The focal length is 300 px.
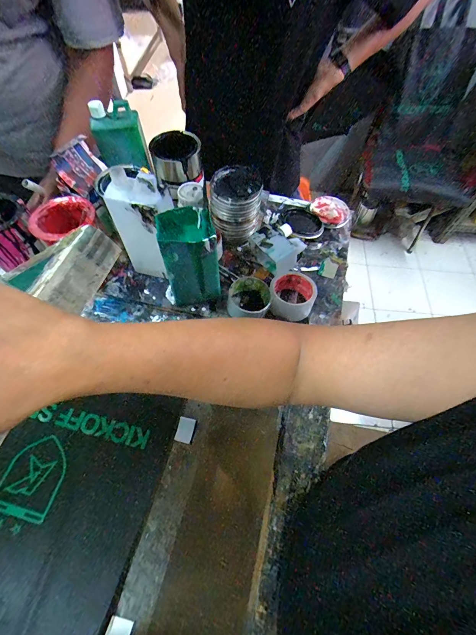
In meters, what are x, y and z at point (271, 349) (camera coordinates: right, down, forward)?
(0.033, 0.030, 0.289)

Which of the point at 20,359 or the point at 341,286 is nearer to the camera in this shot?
the point at 20,359

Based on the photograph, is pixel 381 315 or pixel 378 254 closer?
pixel 381 315

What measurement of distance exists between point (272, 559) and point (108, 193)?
59.5 centimetres

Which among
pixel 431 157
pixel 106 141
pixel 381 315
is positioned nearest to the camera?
pixel 106 141

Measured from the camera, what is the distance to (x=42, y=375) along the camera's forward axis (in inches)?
7.05

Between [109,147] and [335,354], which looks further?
[109,147]

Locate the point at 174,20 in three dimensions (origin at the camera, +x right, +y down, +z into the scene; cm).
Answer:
(-14.7, -68.3, 68.7)

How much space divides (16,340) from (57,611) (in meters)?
0.427

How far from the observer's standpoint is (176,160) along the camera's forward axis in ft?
2.086

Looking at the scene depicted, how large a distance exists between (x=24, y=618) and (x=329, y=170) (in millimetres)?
2001

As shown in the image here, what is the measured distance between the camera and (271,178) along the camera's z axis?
940 mm

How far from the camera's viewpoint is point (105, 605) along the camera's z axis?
389 millimetres

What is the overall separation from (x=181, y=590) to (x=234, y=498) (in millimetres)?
127

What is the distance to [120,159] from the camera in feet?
2.100

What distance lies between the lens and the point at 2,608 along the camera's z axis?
38.5 cm

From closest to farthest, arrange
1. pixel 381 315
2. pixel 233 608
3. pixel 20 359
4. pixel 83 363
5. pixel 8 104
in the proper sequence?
1. pixel 20 359
2. pixel 83 363
3. pixel 233 608
4. pixel 8 104
5. pixel 381 315

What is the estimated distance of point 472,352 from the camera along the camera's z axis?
221 mm

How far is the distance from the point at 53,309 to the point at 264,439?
0.396m

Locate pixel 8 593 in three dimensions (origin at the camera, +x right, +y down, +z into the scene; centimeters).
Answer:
(-30.2, 36.3, 39.3)

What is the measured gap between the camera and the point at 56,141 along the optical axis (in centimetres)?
80.0

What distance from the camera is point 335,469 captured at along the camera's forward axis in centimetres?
45.8

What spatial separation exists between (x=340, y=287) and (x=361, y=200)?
1541 mm
